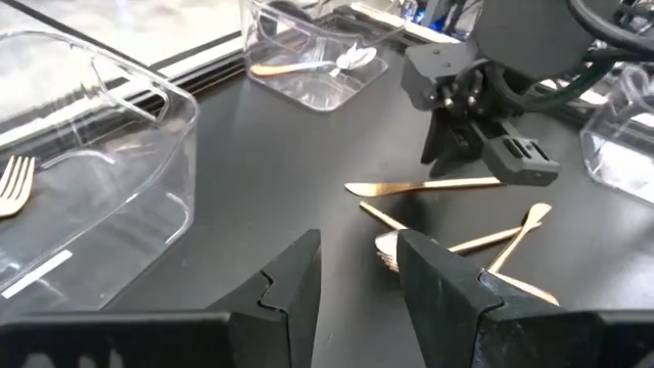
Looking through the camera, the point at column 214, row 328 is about 1.4 in away.
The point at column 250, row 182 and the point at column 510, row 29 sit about 9.7 in from each other.
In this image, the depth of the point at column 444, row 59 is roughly 10.1 in.
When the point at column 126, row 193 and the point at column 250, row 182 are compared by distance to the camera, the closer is the point at column 126, row 193.
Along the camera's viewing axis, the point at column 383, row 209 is 13.2 in out.
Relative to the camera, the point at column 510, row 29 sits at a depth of 7.6 in.
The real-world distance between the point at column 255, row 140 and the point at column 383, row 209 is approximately 6.4 in.
